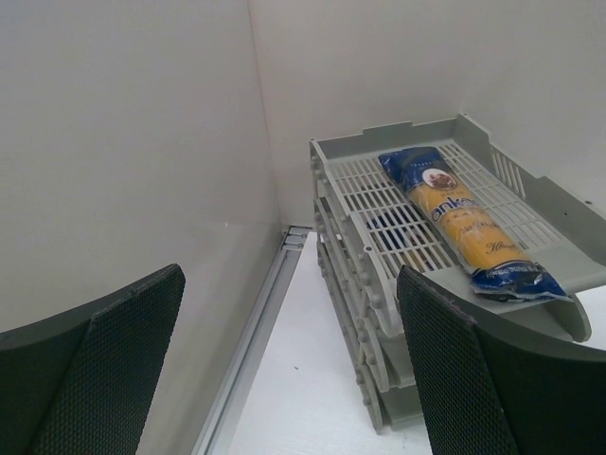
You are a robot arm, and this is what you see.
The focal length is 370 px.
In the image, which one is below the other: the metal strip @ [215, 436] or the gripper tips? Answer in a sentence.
In the image, the metal strip @ [215, 436] is below the gripper tips.
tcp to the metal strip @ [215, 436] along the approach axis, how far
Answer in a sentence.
To be level with the metal strip @ [215, 436], the gripper must still advance 0.7 in.
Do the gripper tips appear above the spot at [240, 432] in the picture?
Yes.
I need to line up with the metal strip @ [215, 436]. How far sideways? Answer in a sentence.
The lateral shift required before the jaws line up with the metal strip @ [215, 436] is 4.4 in left.
